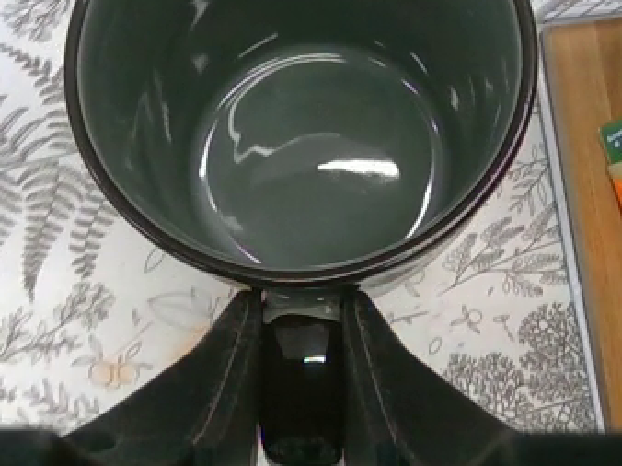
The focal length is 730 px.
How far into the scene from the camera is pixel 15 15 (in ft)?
0.934

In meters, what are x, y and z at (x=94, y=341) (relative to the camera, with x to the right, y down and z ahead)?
(-0.085, 0.043, 0.284)

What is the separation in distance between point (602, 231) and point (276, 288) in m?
0.191

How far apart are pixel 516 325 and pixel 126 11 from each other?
20.7 cm

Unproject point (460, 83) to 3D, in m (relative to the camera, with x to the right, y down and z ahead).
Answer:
(0.034, -0.034, 0.164)

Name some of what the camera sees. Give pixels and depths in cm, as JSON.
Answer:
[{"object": "dark grey mug", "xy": [300, 61], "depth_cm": 18.5}]

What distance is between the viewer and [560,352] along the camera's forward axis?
295 millimetres

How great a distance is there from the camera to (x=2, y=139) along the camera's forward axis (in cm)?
28.4

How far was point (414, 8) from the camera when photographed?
0.541ft

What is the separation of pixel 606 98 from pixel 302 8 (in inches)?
6.28

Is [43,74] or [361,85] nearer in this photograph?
[361,85]

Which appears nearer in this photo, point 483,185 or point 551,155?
point 483,185

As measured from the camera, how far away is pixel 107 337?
0.934 ft

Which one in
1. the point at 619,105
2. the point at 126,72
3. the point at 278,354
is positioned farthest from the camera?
the point at 619,105

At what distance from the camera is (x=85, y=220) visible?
28.5cm

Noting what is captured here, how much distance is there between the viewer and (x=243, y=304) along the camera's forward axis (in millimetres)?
135

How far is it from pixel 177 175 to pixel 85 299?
0.435 ft

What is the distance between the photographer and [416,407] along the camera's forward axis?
0.088 m
